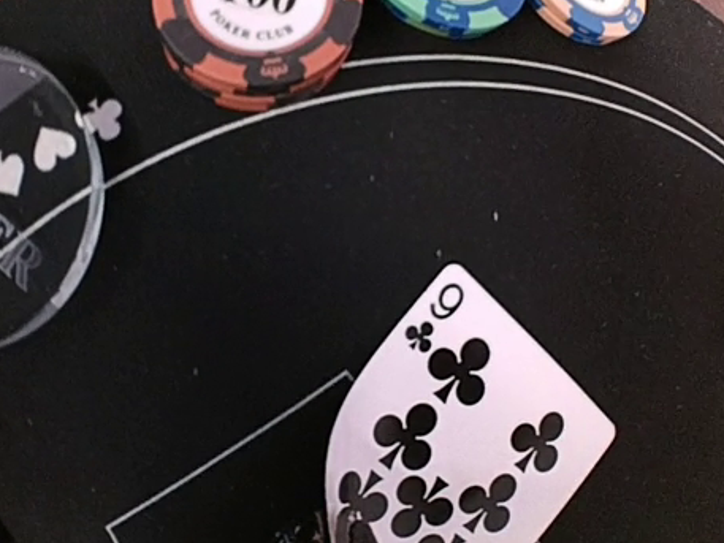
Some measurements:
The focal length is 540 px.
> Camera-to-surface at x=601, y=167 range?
12.1 centimetres
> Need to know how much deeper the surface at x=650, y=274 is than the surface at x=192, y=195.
2.6 centimetres
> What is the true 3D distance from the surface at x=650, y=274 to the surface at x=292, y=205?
9.0 centimetres
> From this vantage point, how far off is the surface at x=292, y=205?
10.2 centimetres
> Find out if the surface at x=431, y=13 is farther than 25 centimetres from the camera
Nope
